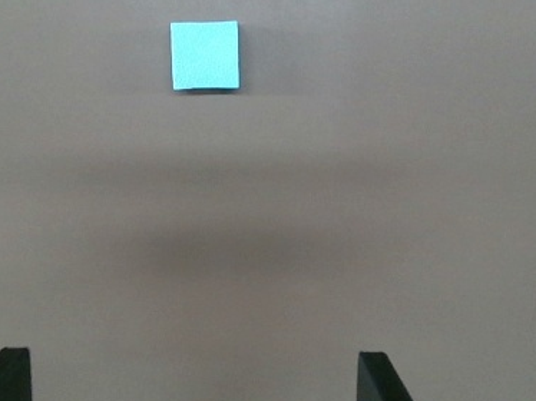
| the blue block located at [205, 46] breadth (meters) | 0.061 |
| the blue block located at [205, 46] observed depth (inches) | 20.1 |
